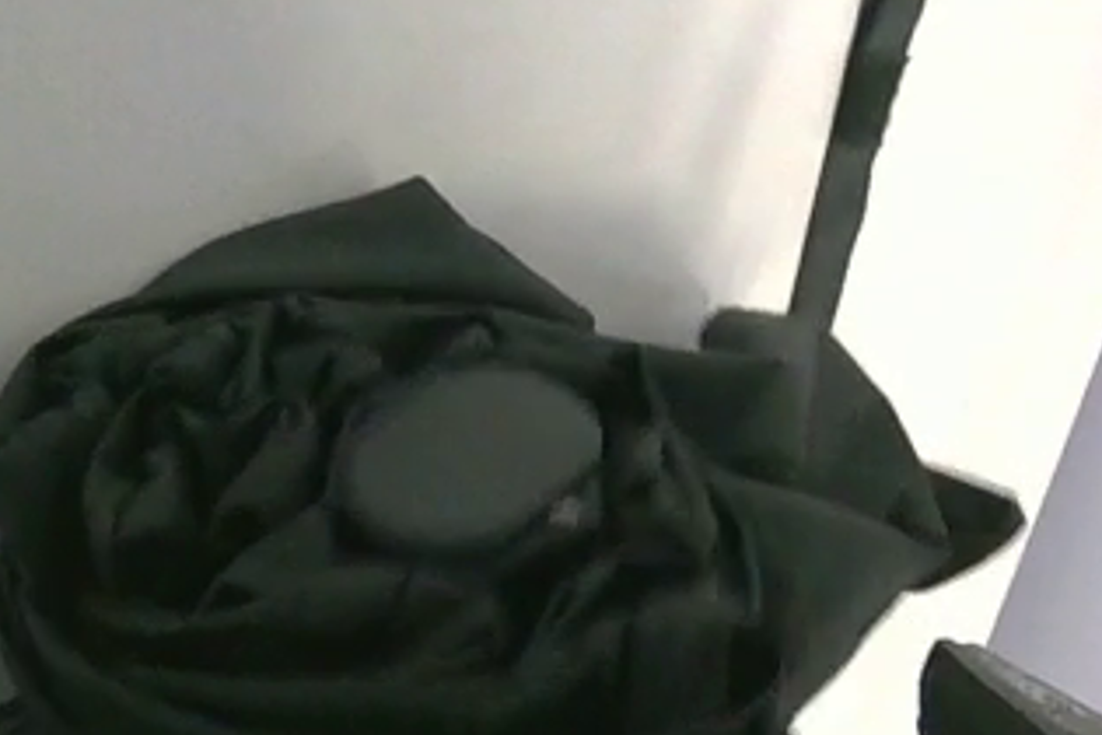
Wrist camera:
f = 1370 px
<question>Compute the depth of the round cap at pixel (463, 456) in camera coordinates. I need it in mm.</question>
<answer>From the viewpoint of this photo, the round cap at pixel (463, 456) is 112 mm away.</answer>
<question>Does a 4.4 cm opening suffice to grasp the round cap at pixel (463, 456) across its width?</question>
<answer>Yes.</answer>
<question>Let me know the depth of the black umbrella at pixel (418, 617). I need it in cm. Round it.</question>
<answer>In camera coordinates, the black umbrella at pixel (418, 617) has a depth of 10 cm.</answer>
